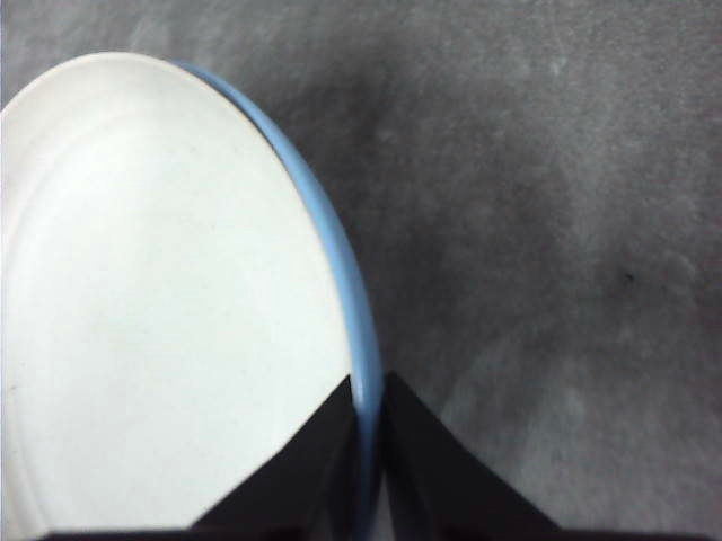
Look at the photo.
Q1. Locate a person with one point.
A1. No person in view, so I can't say.

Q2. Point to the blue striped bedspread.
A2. I don't see any blue striped bedspread in this image.

